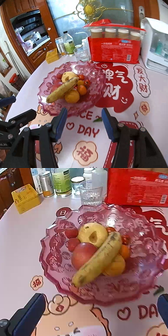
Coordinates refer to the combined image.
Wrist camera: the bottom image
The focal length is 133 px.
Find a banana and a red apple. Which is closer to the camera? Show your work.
Banana: pixel (98, 260), depth: about 23.2 cm
Red apple: pixel (82, 254), depth: about 26.3 cm
Depths: 23.2 < 26.3
Closer to the camera: banana
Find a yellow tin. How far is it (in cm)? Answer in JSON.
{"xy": [26, 198], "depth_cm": 43.5}
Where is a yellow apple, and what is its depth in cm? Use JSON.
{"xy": [92, 235], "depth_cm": 30.8}
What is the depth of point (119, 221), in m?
0.360
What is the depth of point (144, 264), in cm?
28.4
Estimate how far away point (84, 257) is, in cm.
26.3
